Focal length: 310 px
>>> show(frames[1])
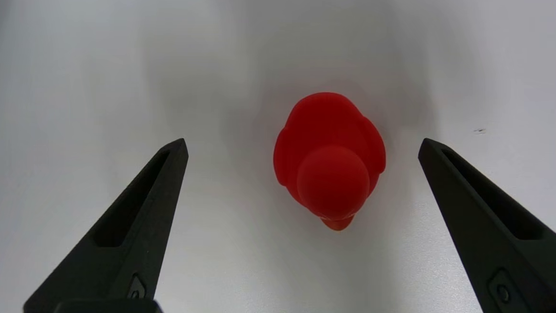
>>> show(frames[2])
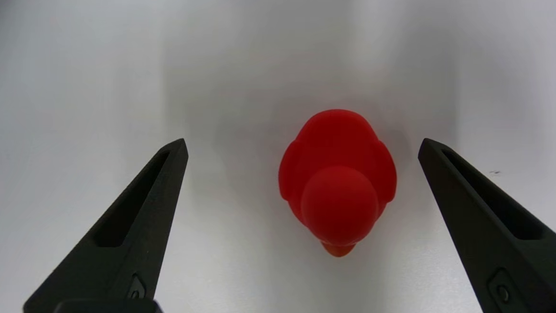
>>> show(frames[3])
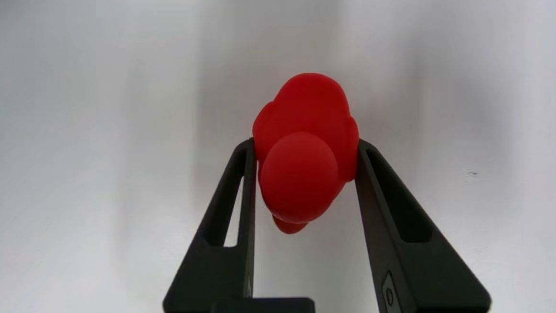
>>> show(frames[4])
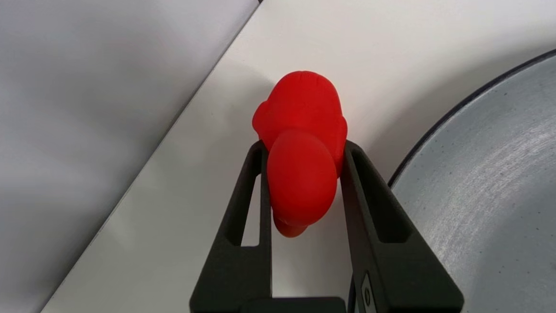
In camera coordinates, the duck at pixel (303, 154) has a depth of 9.8 centimeters.
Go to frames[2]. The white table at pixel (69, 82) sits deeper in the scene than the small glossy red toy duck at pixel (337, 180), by 5.3 centimeters.
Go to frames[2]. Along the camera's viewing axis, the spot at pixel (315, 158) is 11.7 centimeters out.
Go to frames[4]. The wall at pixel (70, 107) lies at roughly 13.2 centimeters from the camera.
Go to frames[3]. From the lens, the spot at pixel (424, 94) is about 15.5 centimeters away.
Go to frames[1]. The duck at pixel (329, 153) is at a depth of 11.4 centimeters.
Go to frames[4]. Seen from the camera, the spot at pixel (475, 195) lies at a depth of 12.1 centimeters.
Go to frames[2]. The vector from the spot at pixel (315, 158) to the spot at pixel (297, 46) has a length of 5.9 centimeters.
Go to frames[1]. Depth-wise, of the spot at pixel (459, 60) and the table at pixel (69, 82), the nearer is the spot at pixel (459, 60).
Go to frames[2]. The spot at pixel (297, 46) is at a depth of 14.4 centimeters.
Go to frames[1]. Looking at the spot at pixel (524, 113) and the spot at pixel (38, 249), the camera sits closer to the spot at pixel (524, 113).
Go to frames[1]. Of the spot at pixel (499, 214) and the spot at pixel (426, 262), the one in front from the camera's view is the spot at pixel (499, 214).
